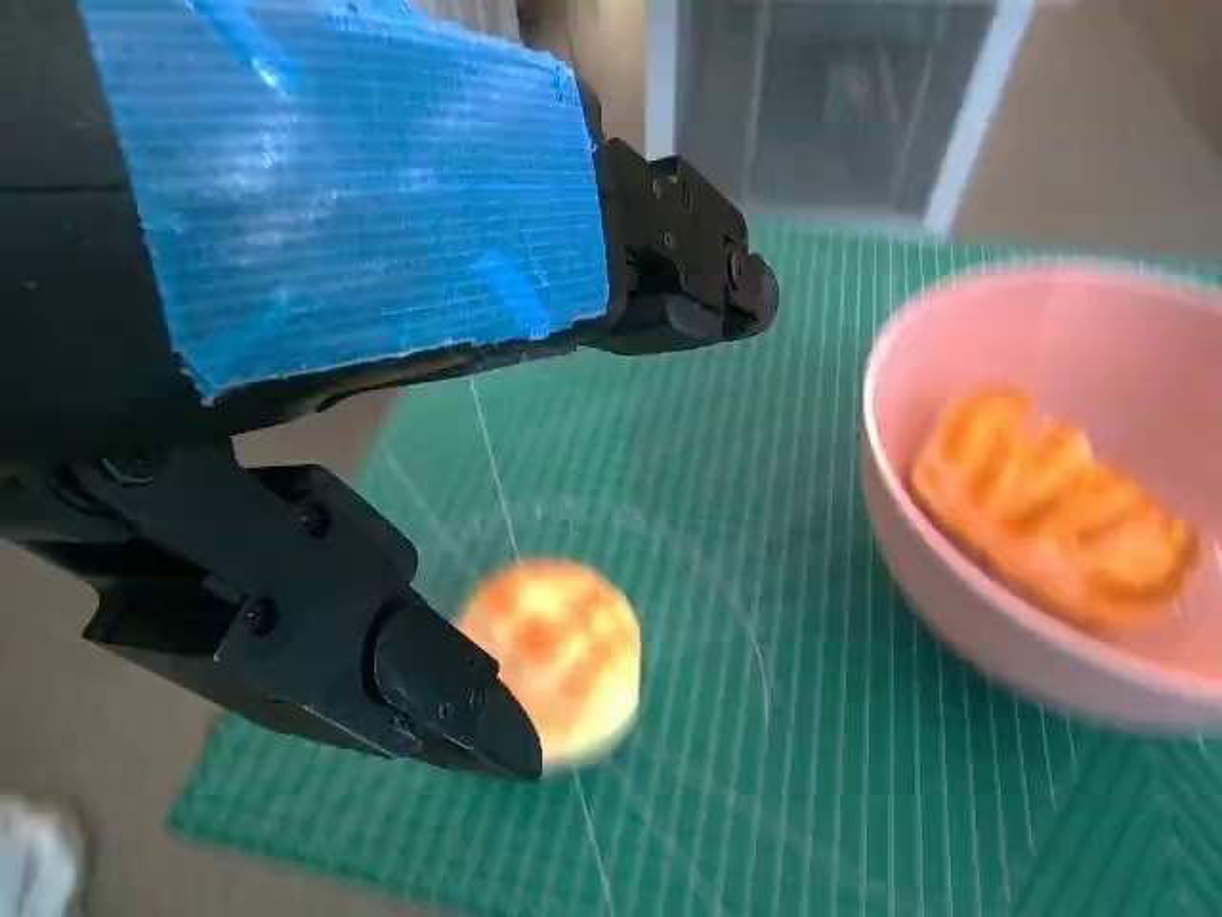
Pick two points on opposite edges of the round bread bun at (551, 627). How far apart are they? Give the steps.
Real span ≈ 7.5 cm
Edges: (515, 565), (617, 738)
Span in the image = sqrt((617 - 515)^2 + (738 - 565)^2) = 201 px
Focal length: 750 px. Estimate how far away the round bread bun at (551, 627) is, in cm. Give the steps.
Distance = focal length * real span / span in the image = 750 * 7.5 / 201 = 28.0 cm
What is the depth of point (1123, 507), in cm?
28.7
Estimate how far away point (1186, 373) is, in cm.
30.8
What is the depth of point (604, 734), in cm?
26.9
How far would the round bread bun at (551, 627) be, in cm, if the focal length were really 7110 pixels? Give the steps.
Distance = focal length * real span / span in the image = 7110 * 7.5 / 201 = 265.3 cm
